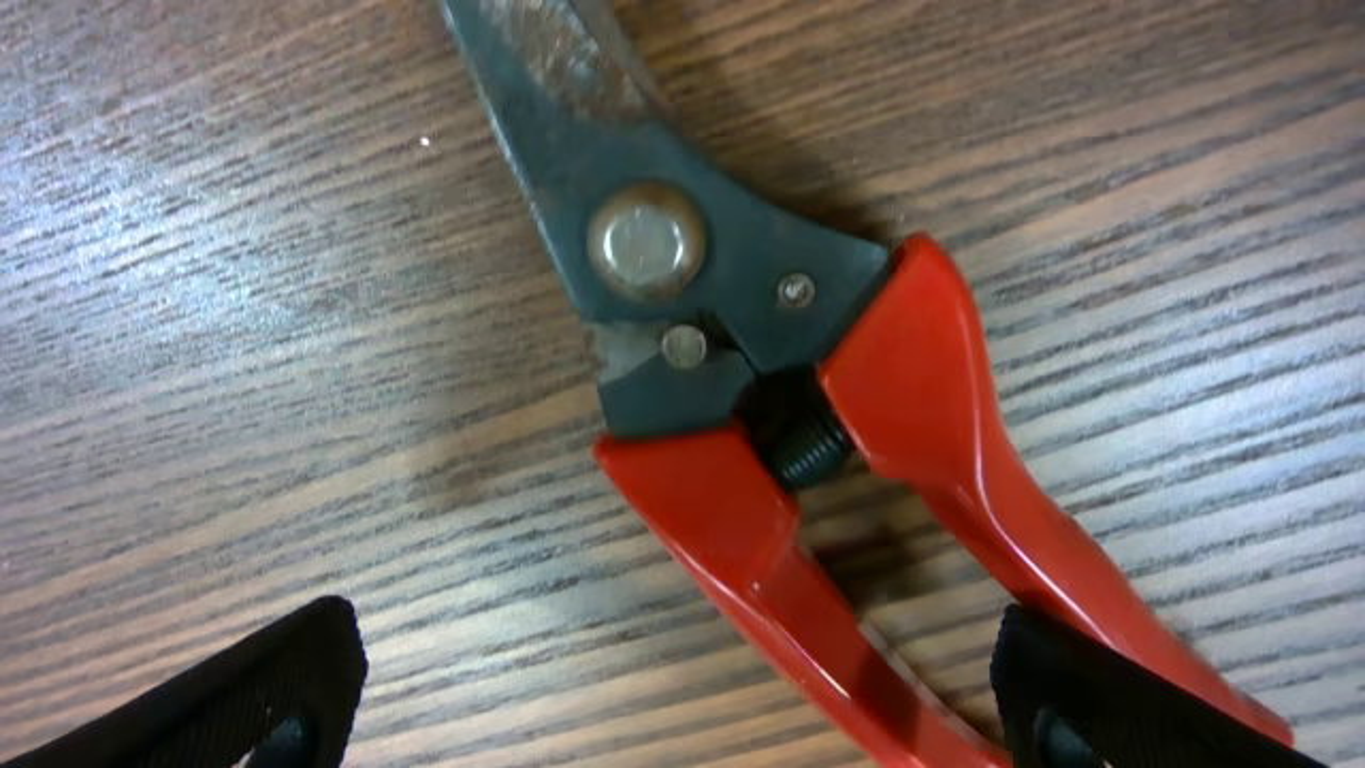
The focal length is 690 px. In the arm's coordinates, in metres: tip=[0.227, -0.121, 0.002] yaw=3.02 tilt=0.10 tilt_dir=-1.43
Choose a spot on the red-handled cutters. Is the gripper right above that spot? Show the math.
Red-handled cutters: pixel (790, 406)
Going straight down, the gripper lands at: (678, 567)
Offset right in the image ~ 0.014 m
Offset up in the image ~ 0.031 m
Image right, in the arm's axes = (cos(yaw), sin(yaw)) = (cos(3.02), sin(3.02)) = (-0.993, 0.121)
Image up, in the arm's axes = (-sin(yaw), cos(yaw)) = (-0.121, -0.993)
Move = offset right * image right + offset up * image up = 0.014 * (-0.993, 0.121) + 0.031 * (-0.121, -0.993) = (-0.018, -0.029) m
Goal = tip + move = (0.227, -0.121) + (-0.018, -0.029) = (0.209, -0.150) m
Distance to move = sqrt((-0.018)**2 + (-0.029)**2) = 0.034 m
Lined up (within 0.02 m)? 0.034 >= 0.02, so no
